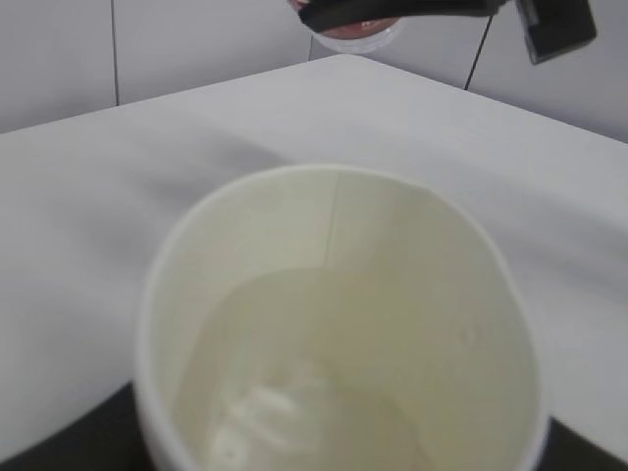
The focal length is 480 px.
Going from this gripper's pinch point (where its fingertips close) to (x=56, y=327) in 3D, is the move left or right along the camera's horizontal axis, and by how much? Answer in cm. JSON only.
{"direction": "left", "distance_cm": 11.3}

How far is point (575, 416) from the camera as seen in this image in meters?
0.214

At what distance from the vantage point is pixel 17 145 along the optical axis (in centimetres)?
32.4

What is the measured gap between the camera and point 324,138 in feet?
1.363

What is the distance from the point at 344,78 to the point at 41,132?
0.337 m

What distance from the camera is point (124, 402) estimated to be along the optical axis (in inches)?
3.27

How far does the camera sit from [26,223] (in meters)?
0.263

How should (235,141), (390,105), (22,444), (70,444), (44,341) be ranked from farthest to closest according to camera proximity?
(390,105) > (235,141) > (44,341) > (22,444) > (70,444)

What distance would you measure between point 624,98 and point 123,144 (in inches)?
20.01

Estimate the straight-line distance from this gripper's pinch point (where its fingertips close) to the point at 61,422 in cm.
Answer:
11.6

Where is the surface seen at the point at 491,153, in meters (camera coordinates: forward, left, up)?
(0.450, -0.164, 0.061)

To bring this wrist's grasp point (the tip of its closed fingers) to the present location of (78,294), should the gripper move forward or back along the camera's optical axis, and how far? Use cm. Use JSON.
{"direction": "forward", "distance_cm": 10.7}

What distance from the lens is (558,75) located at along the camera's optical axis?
0.547 m

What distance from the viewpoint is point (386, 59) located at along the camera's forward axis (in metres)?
0.648

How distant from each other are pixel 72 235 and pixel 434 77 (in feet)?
1.633

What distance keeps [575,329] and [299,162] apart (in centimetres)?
21.4

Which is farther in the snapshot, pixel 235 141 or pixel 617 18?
pixel 617 18

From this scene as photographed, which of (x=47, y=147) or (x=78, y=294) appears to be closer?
(x=78, y=294)

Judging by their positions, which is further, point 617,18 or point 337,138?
point 617,18

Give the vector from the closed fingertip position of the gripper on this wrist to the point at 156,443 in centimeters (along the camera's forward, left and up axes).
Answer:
(-4.4, 2.7, -0.3)

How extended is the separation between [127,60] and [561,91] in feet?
1.511

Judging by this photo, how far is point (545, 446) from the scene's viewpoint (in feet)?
0.235

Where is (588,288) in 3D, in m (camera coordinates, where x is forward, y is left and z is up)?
(0.297, -0.167, -0.042)

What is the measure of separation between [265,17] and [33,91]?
0.266 metres

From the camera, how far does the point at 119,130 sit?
14.46 inches

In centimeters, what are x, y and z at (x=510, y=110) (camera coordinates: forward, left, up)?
(56.9, -23.0, 12.8)

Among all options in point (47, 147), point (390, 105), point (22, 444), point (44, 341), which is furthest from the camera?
point (390, 105)
